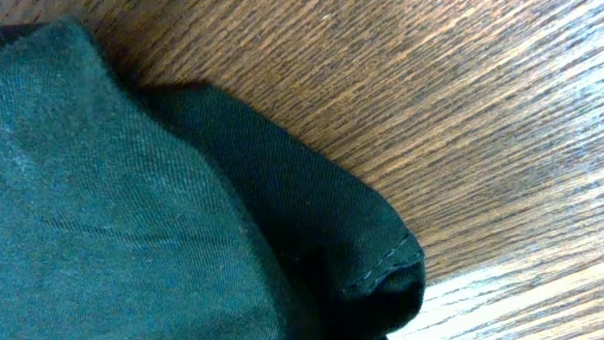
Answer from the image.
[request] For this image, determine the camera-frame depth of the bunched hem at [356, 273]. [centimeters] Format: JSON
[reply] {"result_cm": 8.6}
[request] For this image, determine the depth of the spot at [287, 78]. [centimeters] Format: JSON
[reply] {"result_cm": 7.7}
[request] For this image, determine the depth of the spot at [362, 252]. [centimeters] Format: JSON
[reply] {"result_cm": 8.4}
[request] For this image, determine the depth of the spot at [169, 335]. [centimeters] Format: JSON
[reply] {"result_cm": 11.5}
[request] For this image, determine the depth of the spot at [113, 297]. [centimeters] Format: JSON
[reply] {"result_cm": 11.2}
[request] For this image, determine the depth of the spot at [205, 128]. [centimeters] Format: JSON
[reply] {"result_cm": 8.4}
